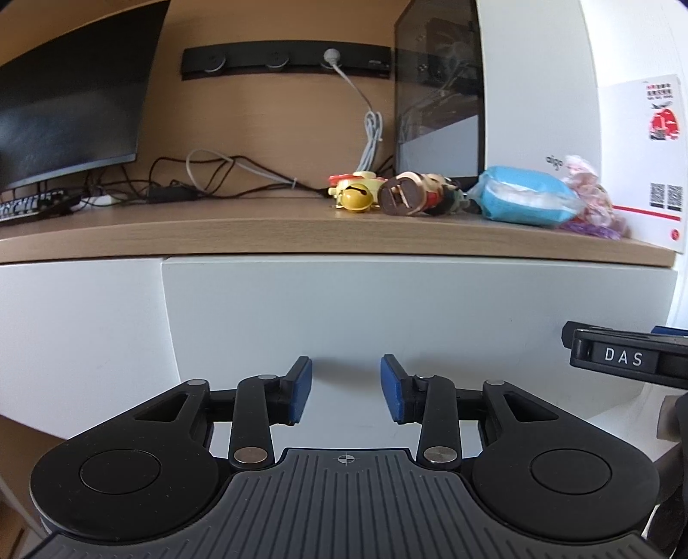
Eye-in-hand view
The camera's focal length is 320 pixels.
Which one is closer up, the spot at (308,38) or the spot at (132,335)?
The nearer to the camera, of the spot at (308,38) and the spot at (132,335), is the spot at (132,335).

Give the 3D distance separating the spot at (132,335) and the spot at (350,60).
Taking depth into account, the spot at (132,335) and the spot at (350,60) are 0.689 m apart.

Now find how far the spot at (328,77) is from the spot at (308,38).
The spot at (328,77) lies at a distance from the spot at (308,38) of about 0.117 m.

